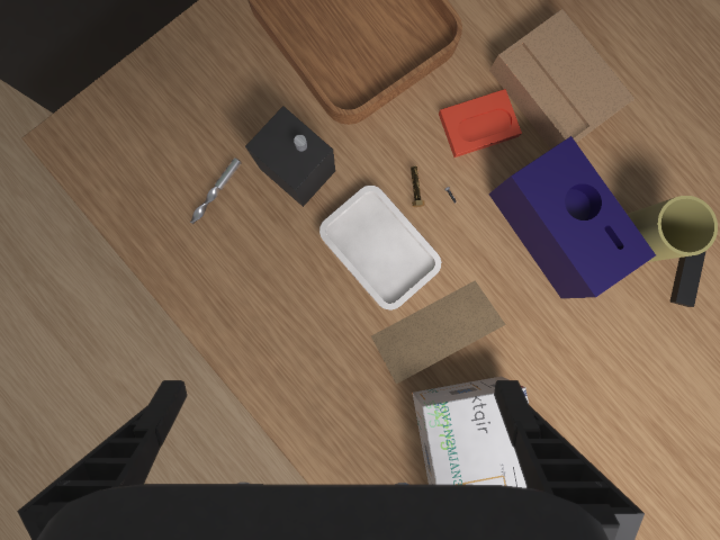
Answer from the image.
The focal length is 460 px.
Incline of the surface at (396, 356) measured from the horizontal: 22°
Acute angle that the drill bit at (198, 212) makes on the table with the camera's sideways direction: 55°
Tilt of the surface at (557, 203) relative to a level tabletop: 0°
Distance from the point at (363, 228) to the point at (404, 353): 14.4cm
